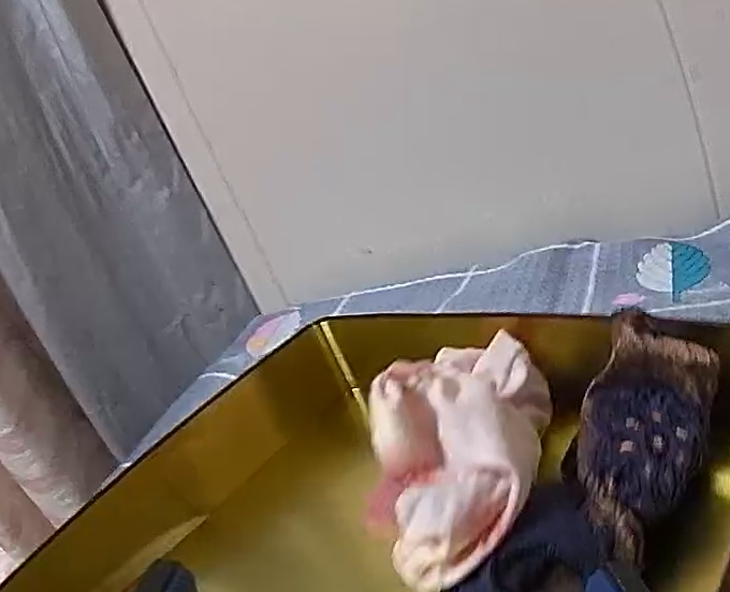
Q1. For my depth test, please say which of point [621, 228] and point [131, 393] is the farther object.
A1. point [131, 393]

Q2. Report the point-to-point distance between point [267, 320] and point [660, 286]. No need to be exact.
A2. 343 millimeters

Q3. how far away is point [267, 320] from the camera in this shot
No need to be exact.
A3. 592 millimeters

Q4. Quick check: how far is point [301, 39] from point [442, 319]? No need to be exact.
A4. 308 millimeters

